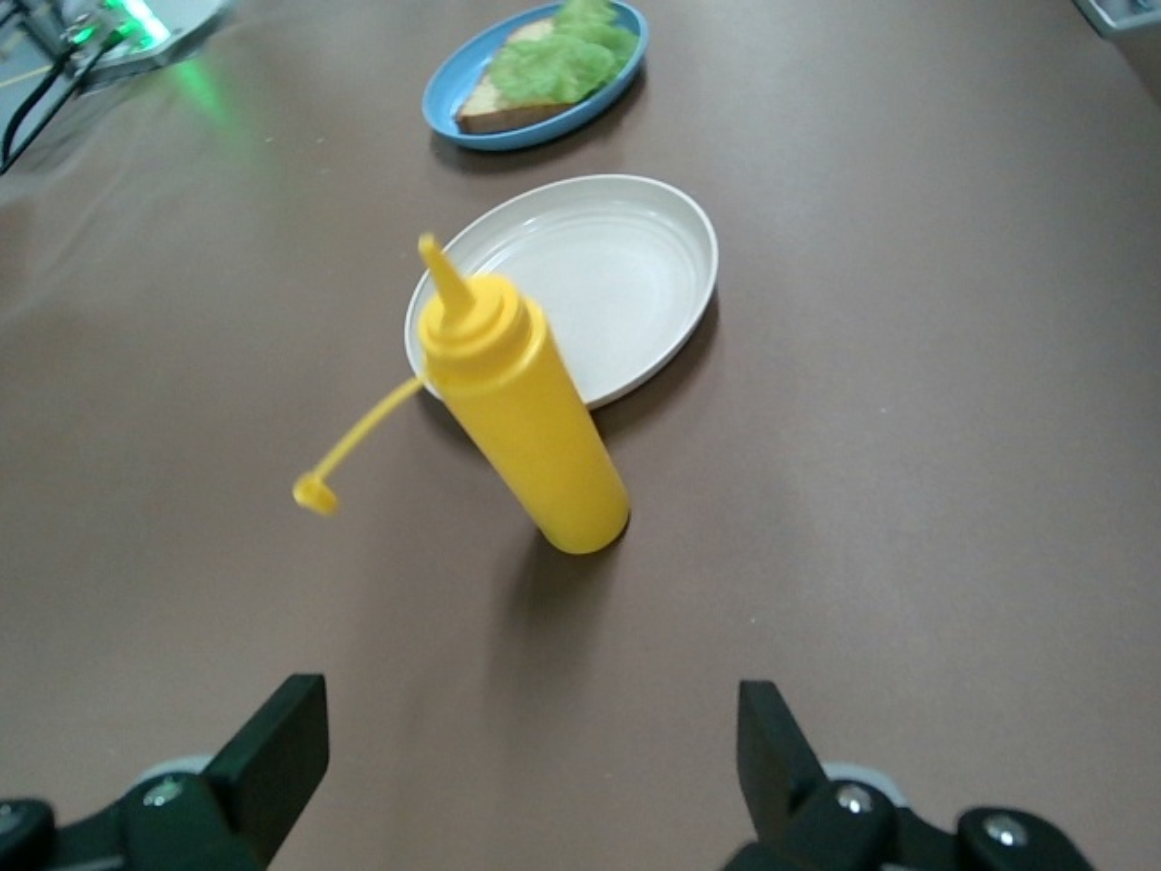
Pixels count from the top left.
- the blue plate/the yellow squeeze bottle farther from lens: The blue plate.
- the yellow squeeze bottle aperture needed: 43 millimeters.
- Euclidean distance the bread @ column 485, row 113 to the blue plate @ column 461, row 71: 103 millimeters.
